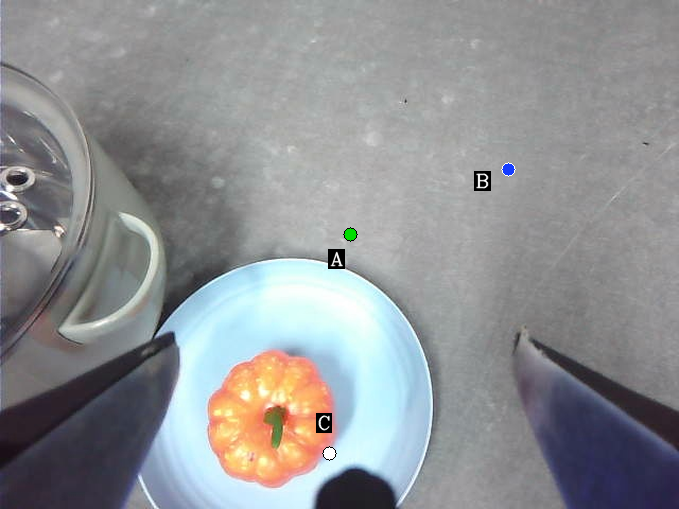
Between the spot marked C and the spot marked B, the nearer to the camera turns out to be the spot marked C.
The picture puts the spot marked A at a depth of 400 mm.
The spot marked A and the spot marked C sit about 169 mm from each other.
